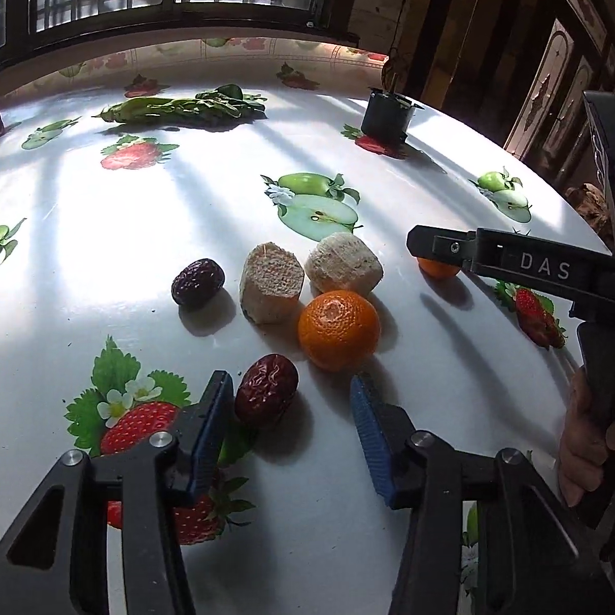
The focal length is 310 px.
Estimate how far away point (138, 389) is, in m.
0.118
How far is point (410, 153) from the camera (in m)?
0.335
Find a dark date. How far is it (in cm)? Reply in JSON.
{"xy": [201, 279], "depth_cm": 14.1}
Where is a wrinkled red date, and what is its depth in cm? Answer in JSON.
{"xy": [266, 391], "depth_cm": 11.3}
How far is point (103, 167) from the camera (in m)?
0.218
